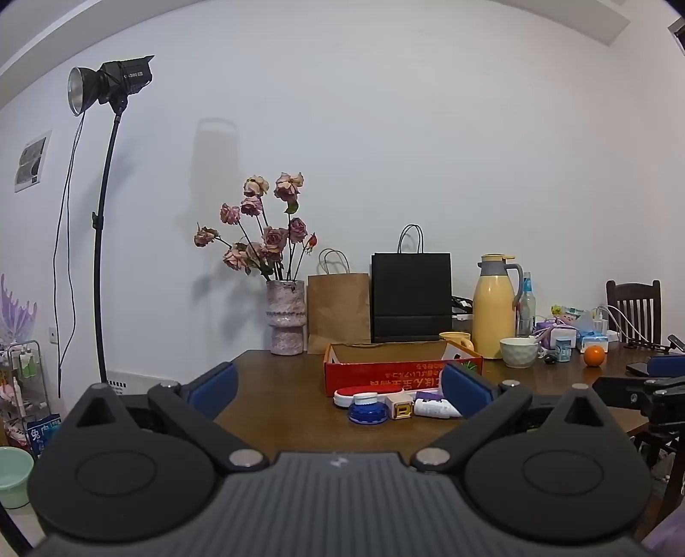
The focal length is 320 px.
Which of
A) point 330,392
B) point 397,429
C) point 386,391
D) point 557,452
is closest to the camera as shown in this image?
point 557,452

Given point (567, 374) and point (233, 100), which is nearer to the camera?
point (567, 374)

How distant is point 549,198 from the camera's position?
3.553 feet

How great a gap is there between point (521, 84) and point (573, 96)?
13.67 inches

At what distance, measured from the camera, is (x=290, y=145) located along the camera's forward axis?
1.112 m

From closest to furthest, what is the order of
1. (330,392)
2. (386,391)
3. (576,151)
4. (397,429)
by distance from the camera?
1. (397,429)
2. (386,391)
3. (330,392)
4. (576,151)

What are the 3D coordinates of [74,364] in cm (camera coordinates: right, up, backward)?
(-130.5, -38.5, -112.4)

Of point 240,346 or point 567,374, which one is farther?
point 240,346

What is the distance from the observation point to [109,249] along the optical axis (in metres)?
1.127

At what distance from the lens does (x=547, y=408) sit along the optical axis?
2.99 inches

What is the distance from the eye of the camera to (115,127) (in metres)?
0.789

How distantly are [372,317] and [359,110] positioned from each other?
786 millimetres

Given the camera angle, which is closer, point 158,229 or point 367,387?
point 367,387

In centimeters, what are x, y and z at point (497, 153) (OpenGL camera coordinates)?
(62.5, 53.0, -109.1)

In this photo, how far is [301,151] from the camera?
111.1 cm

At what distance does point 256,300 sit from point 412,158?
771 mm

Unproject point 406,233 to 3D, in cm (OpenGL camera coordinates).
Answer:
(23.1, 18.4, -109.8)

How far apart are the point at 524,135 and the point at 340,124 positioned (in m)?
0.784

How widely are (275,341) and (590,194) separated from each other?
1.465m

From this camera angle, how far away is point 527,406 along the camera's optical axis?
3.10 inches

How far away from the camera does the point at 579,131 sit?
1083 mm

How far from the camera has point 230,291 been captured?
43.88 inches

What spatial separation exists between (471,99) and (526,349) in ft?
3.363
